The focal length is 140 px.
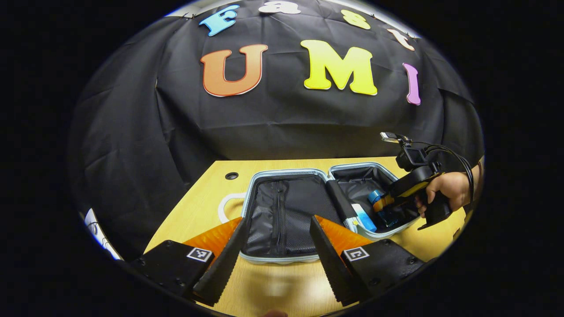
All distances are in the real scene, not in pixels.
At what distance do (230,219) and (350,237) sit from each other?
0.923 ft

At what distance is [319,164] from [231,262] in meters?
0.526

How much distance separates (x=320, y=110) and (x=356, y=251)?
533mm

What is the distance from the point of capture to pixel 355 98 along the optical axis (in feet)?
1.523

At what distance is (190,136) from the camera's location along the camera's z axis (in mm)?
548

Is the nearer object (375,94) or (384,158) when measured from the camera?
(375,94)

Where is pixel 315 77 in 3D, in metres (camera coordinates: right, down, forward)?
(0.132, -0.359, 0.437)

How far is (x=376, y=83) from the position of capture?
41.4 cm

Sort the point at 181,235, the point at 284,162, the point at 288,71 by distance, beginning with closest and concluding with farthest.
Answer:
the point at 181,235
the point at 288,71
the point at 284,162

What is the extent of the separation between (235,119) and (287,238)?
0.505 meters

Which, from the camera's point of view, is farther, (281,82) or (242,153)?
(242,153)

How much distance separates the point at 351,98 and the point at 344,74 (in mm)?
119

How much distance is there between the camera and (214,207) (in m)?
0.325

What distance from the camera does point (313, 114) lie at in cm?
50.8

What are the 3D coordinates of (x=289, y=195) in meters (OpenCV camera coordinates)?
(0.020, 0.098, 0.337)

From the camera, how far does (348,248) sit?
0.074 meters

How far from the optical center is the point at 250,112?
0.512 m

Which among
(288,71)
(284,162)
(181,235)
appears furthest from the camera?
(284,162)

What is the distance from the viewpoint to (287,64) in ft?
1.372

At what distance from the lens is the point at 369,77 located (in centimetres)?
40.6

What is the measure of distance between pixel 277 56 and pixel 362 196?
63.8cm

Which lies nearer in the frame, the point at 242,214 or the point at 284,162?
the point at 242,214

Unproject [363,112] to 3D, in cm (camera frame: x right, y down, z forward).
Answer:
(35.1, -23.3, 48.8)
